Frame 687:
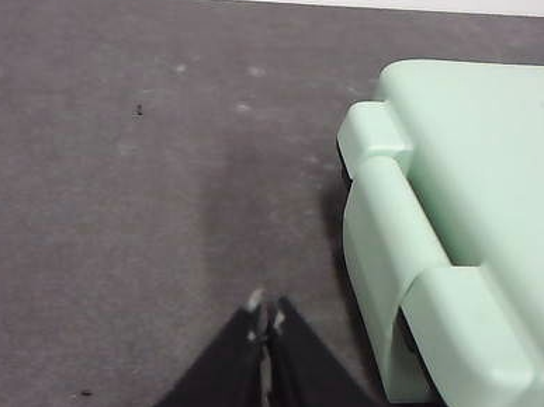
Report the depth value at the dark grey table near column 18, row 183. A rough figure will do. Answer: about 365mm
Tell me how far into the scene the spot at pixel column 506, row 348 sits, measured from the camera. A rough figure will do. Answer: about 184mm
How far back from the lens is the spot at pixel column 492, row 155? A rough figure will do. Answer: about 262mm
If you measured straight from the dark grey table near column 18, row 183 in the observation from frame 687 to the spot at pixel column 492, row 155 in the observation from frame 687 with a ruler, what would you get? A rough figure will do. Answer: about 256mm
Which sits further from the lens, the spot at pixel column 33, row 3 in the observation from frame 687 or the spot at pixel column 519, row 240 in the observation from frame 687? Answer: the spot at pixel column 33, row 3 in the observation from frame 687
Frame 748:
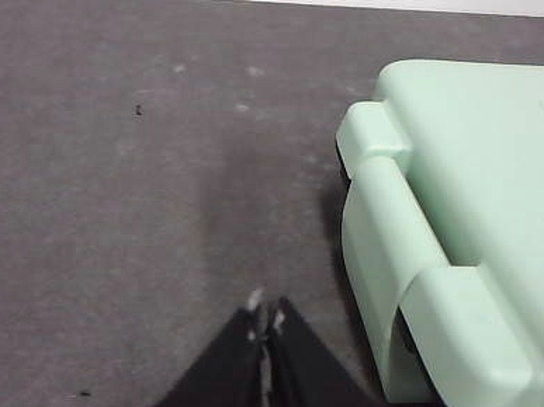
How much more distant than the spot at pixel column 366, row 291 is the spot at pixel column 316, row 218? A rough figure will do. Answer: about 99mm
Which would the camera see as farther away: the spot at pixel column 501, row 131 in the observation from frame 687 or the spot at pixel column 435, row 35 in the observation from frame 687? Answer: the spot at pixel column 435, row 35 in the observation from frame 687
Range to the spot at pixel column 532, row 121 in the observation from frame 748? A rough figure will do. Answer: about 292mm
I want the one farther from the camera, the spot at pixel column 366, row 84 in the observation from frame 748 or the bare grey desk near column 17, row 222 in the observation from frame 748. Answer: the spot at pixel column 366, row 84 in the observation from frame 748
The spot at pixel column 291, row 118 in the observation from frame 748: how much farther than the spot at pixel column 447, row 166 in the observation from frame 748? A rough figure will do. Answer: about 208mm
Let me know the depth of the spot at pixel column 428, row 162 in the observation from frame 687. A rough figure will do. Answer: about 268mm
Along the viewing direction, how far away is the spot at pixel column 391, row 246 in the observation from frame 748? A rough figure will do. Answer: about 236mm
